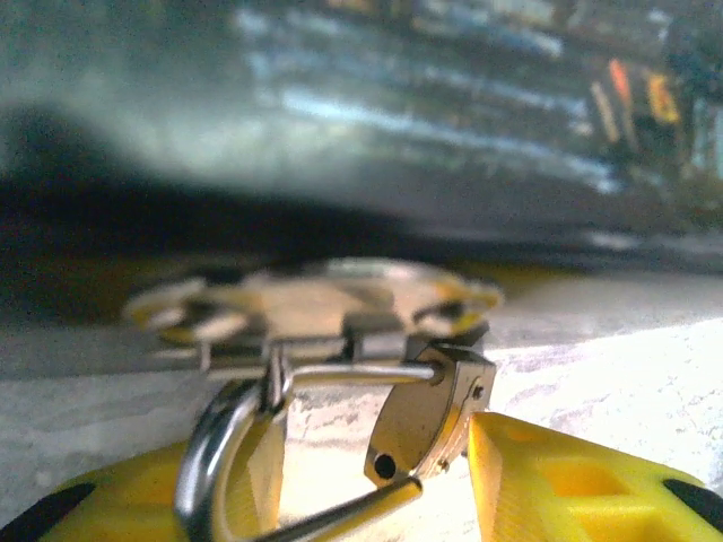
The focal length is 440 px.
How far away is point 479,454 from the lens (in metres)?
0.08

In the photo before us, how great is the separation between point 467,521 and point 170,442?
7.4cm

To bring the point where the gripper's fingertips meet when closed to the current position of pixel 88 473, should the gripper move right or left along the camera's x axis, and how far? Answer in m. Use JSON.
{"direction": "left", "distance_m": 0.044}

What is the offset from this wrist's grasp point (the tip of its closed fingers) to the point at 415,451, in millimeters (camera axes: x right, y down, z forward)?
(9, 3, 2)

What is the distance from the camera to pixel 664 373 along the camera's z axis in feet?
0.51

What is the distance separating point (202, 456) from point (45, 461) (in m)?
0.04

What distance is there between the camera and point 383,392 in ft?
0.36

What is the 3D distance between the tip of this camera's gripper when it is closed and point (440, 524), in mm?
34

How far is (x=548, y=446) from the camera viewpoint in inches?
2.89

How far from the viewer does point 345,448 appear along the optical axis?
102mm

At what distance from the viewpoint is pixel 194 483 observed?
0.06 meters

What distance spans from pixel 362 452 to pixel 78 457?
0.189 ft

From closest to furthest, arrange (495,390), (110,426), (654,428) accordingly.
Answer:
(110,426) < (495,390) < (654,428)

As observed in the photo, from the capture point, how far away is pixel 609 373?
5.70 inches

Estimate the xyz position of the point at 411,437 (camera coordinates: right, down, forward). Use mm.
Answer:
(10, 36, 96)

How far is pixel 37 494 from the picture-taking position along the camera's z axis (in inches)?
3.07

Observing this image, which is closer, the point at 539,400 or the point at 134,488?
the point at 134,488

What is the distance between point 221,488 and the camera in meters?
0.06

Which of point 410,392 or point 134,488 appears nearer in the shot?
point 134,488

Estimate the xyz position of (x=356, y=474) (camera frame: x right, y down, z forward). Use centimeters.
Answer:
(-0.2, 4.7, 10.2)

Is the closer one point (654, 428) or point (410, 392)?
point (410, 392)

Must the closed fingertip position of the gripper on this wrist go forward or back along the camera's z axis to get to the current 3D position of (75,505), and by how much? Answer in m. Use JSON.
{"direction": "back", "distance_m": 0.034}

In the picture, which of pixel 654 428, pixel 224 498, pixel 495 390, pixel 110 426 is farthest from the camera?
pixel 654 428

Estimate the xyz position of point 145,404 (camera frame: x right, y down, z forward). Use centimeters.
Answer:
(-4.5, 2.7, 8.9)

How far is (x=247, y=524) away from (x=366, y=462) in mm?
35

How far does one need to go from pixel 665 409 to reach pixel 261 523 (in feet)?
0.47

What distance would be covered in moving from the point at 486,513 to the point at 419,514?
0.03 m
